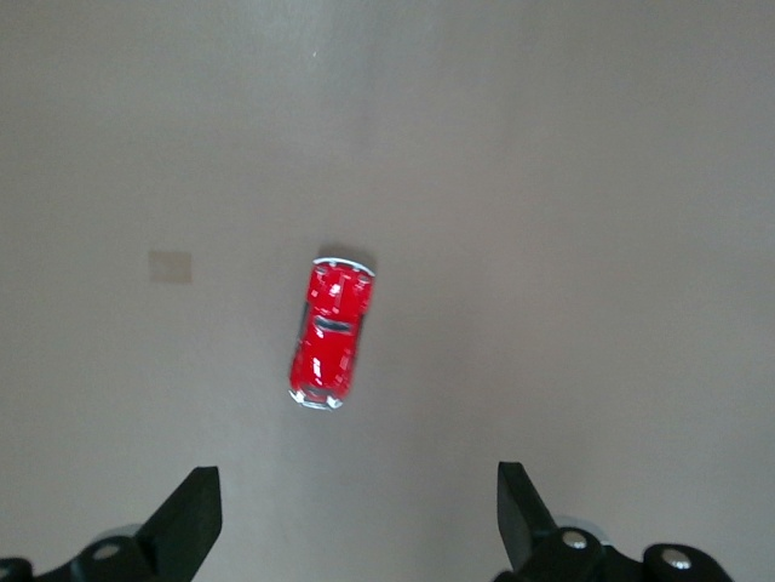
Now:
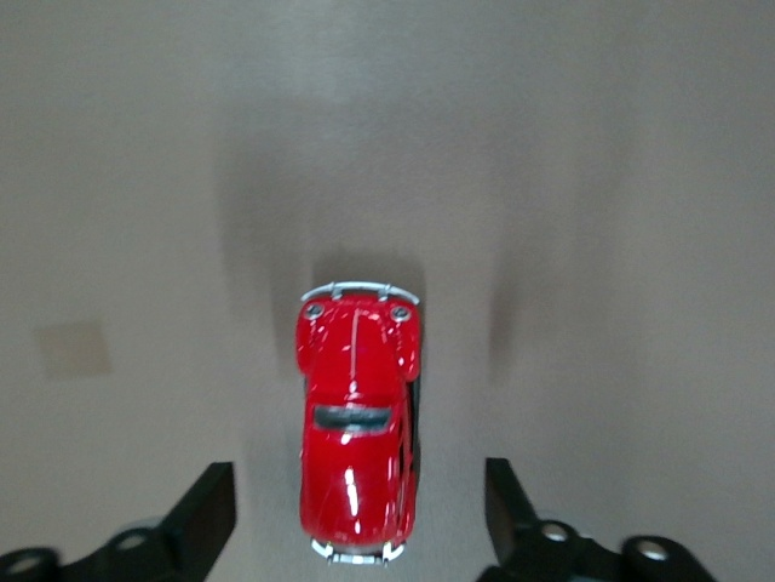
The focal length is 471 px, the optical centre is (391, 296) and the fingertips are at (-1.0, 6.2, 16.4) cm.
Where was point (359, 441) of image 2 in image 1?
[333, 337]
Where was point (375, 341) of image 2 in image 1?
[349, 291]
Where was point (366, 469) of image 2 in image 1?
[337, 350]
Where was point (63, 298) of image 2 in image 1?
[170, 236]
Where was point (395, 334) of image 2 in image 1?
[360, 289]
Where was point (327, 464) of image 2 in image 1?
[314, 348]
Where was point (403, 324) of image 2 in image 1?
[365, 285]
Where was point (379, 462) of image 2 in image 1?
[341, 350]
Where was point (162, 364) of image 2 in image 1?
[223, 283]
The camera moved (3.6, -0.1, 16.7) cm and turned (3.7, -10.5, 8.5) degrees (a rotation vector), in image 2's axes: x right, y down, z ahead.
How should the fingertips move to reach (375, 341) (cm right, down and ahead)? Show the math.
Match in image 1: (349, 291)
Lens distortion: small
With the camera's turn undone = (349, 291) rotated by (-3.7, 10.5, -8.5) degrees = (437, 321)
Parallax in x = 437 - 375 = 62 px
Pixels from centre = 437 - 391 = 46 px
Depth = (focal length * move right - pixels from centre * move ahead) / parallax = (471 * 3.6 - 46 * 16.7) / 62 = (1695.6 - 768.2) / 62 = 927.4 / 62 = 15.0 cm
Right of the camera = (x - centre x) * depth / focal length = (375 - 391) * 15.0 / 471 = -0.5 cm
Down from the camera = (y - centre y) * depth / focal length = (341 - 296) * 15.0 / 471 = 1.4 cm
Offset = (right, down, depth) - fingertips = (-0.5, 1.4, 15.0) - (-1.0, 6.2, 16.4) = (0.5, -4.8, -1.4) cm
Between the fingers? no
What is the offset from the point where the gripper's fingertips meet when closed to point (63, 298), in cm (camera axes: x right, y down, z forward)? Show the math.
Match in image 1: (170, 236)
Lens distortion: small
With the camera's turn undone = (170, 236) rotated by (-3.7, 10.5, -8.5) degrees = (265, 294)
Parallax in x = 265 - 63 = 202 px
Pixels from centre = 265 - 391 = -126 px
Depth = (focal length * move right - pixels from centre * move ahead) / parallax = (471 * 3.6 - (-126) * 16.7) / 202 = (1695.6 - (-2104.2)) / 202 = 3799.8 / 202 = 18.8 cm
Right of the camera = (x - centre x) * depth / focal length = (63 - 391) * 18.8 / 471 = -13.1 cm
Down from the camera = (y - centre y) * depth / focal length = (298 - 296) * 18.8 / 471 = 0.1 cm
Offset = (right, down, depth) - fingertips = (-13.1, 0.1, 18.8) - (-1.0, 6.2, 16.4) = (-12.1, -6.1, 2.4) cm
Between the fingers? no
